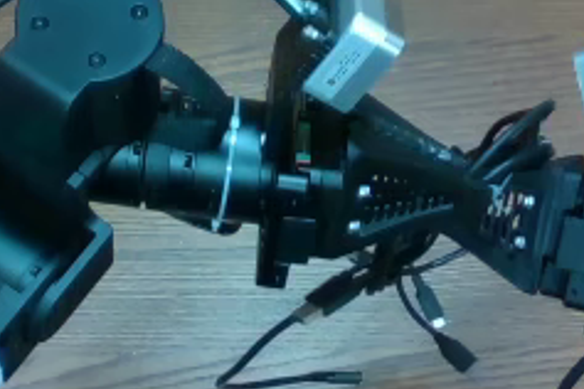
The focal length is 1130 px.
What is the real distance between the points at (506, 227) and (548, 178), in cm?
7.4
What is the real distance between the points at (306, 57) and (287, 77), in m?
0.025
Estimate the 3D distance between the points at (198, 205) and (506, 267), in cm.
18.2
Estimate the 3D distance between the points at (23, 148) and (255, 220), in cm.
11.3
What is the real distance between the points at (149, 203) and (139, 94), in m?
0.076
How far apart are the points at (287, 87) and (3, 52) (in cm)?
14.3
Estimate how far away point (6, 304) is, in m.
0.448
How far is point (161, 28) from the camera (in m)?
0.425
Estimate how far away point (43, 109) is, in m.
0.412
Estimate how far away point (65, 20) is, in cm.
42.4
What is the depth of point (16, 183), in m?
0.492
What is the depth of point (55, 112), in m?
0.410
